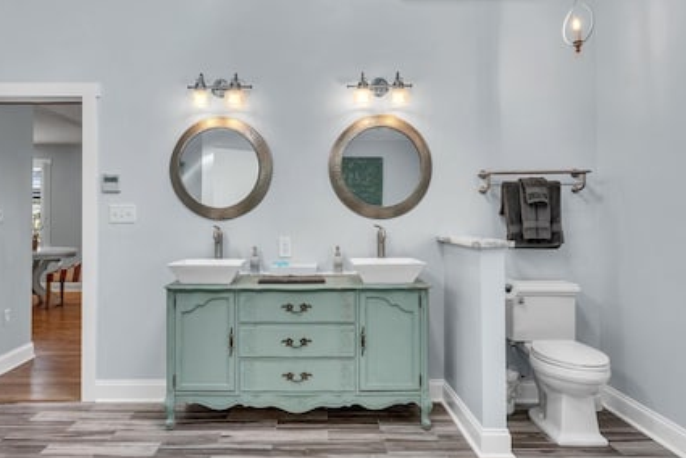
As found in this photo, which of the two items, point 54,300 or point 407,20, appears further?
point 54,300

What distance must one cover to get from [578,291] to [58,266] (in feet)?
22.8

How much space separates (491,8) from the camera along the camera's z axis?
3.44 meters

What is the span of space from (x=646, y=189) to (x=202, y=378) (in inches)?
103

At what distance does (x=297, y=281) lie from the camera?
10.1 feet

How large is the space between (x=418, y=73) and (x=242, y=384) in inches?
84.9

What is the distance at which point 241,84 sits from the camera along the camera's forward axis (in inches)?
134

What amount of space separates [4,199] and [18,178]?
25cm

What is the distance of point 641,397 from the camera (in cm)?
309

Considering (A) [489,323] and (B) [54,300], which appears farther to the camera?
(B) [54,300]

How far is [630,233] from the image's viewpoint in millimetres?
3189

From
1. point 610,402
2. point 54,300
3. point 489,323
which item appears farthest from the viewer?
point 54,300

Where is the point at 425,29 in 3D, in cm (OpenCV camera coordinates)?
(52, -127, 344)

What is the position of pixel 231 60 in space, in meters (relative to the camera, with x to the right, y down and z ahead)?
(-0.71, -1.08, 3.41)

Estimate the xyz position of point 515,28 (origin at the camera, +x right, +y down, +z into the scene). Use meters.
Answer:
(1.10, -1.28, 3.45)

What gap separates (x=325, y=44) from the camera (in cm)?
342

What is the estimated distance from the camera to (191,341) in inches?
118

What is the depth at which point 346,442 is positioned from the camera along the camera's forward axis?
2848 millimetres

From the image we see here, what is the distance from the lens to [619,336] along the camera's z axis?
3.32 meters

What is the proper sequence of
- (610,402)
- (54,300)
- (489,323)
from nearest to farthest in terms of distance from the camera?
(489,323)
(610,402)
(54,300)

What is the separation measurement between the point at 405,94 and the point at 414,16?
0.50 m

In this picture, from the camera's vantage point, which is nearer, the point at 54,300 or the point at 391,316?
the point at 391,316

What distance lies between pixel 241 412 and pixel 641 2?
324 cm
